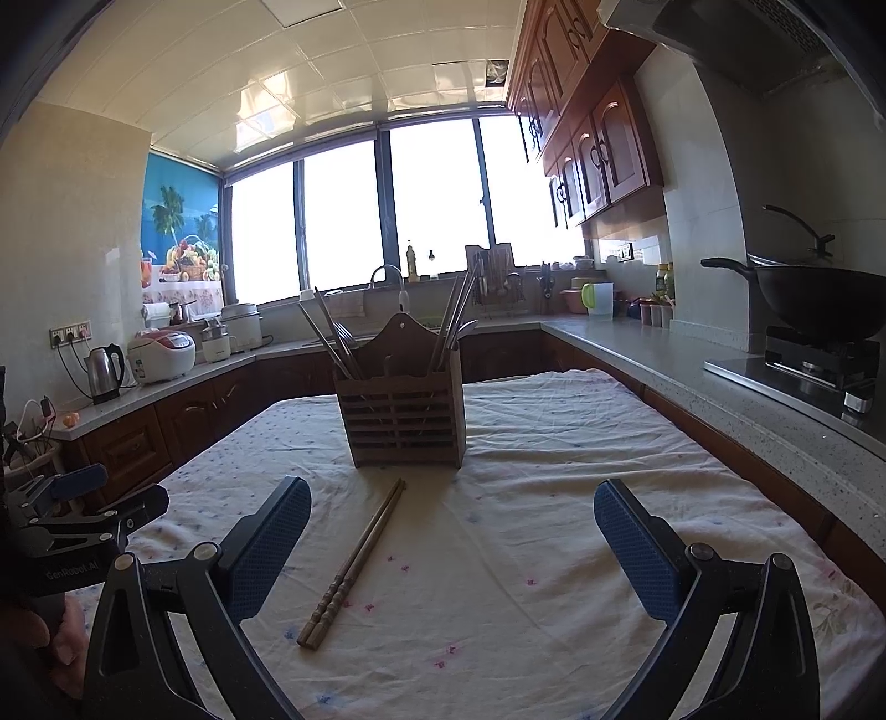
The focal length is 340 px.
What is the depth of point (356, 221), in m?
2.105
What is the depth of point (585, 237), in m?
1.995
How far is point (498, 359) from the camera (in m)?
1.508
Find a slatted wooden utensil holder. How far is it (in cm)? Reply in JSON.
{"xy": [404, 416], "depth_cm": 39.6}
